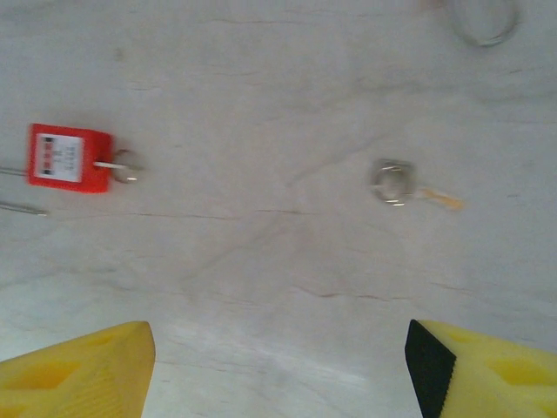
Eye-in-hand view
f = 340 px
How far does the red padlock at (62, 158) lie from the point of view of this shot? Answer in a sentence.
From the look of it, the red padlock at (62, 158) is 207 millimetres from the camera.
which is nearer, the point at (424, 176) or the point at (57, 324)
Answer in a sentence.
Between the point at (424, 176) and the point at (57, 324), the one closer to the camera is the point at (424, 176).
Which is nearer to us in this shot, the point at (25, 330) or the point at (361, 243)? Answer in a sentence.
Of the point at (361, 243) and the point at (25, 330), the one nearer the lens is the point at (361, 243).
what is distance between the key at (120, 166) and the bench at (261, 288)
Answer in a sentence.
distance from the key at (120, 166) to the bench at (261, 288) is roughly 113 millimetres
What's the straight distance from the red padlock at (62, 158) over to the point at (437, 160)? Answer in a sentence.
The point at (437, 160) lies at a distance from the red padlock at (62, 158) of about 222 millimetres.
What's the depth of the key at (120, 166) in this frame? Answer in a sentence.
The distance between the lens and the key at (120, 166) is 204 millimetres.
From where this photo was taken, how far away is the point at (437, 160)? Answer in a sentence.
From the look of it, the point at (437, 160) is 192 millimetres from the camera.
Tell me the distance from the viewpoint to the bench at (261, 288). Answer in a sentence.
The bench at (261, 288) has a depth from the camera of 214 millimetres.
